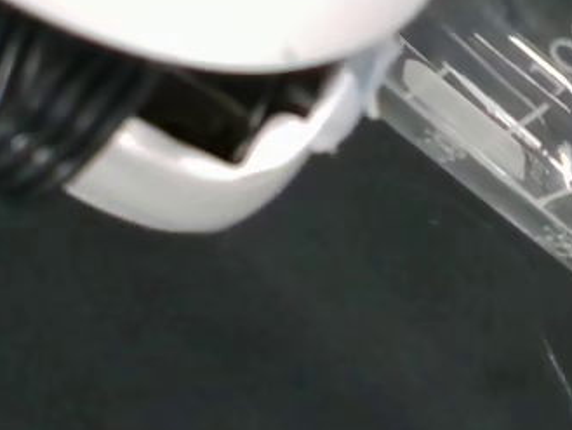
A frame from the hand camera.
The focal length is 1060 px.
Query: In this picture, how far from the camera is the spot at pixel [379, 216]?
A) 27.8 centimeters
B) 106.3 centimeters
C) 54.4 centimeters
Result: A) 27.8 centimeters
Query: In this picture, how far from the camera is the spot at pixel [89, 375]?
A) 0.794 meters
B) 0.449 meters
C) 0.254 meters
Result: C) 0.254 meters
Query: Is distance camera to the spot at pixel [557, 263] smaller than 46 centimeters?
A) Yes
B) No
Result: A) Yes
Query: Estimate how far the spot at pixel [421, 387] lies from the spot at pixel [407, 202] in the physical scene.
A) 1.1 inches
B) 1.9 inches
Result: B) 1.9 inches
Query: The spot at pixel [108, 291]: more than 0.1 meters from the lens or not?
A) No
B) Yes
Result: B) Yes
